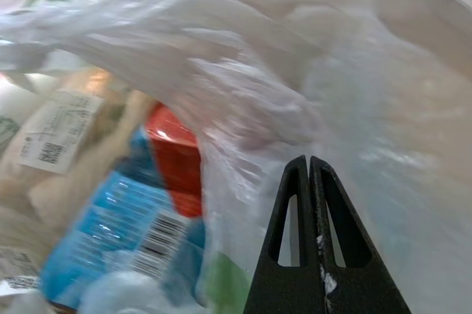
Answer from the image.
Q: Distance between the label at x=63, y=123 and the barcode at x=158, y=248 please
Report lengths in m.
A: 0.143 m
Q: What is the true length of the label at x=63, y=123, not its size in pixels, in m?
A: 0.063 m
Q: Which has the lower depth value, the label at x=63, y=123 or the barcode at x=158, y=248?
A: The barcode
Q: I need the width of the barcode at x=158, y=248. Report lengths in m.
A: 0.016 m
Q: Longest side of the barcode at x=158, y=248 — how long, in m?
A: 0.030 m
